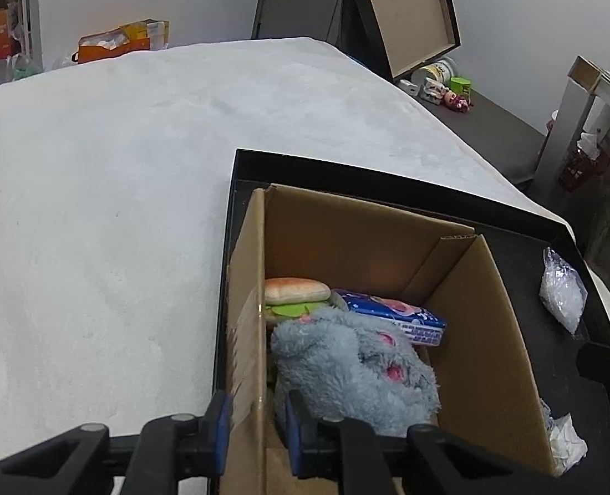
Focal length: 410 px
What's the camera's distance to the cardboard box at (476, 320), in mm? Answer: approximately 252 millimeters
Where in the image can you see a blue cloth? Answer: no blue cloth in view
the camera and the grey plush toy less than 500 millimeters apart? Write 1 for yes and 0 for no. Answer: 1
